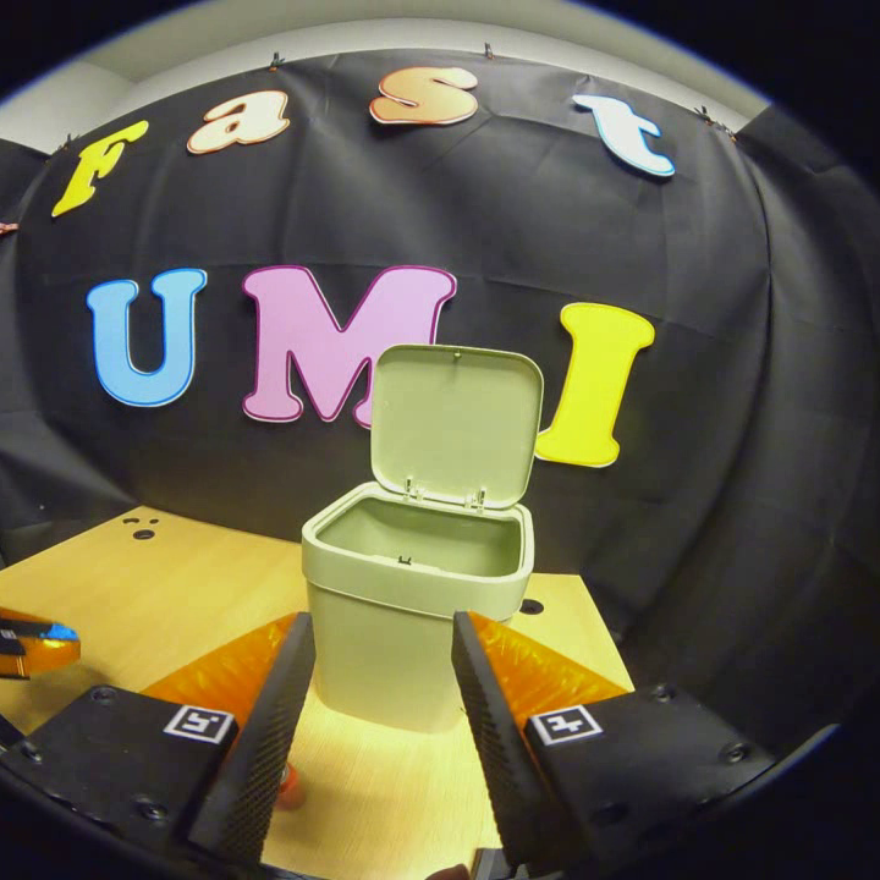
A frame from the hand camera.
Test: the lid located at (457,395) width greater than 18 inches? no
I want the one farther from the camera, the pale green garbage bin located at (418,548) or the lid located at (457,395). the pale green garbage bin
Estimate the true distance between the lid located at (457,395) and the pale green garbage bin located at (418,548). I need it in inches. 9.2 inches
